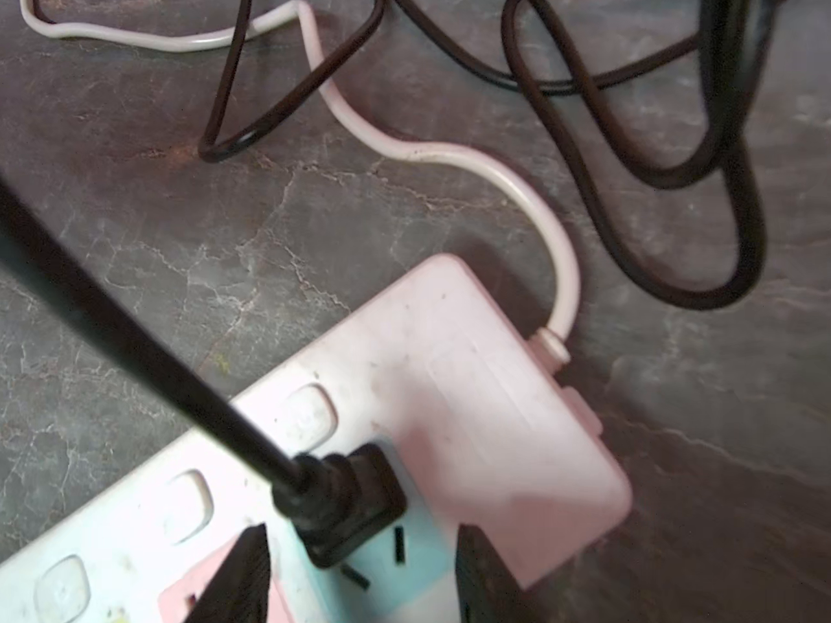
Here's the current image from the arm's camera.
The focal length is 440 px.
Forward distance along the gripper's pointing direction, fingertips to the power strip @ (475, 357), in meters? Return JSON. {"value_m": 0.036}
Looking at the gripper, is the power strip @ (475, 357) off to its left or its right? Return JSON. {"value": "right"}
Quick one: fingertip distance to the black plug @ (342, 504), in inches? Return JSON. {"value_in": 0.7}
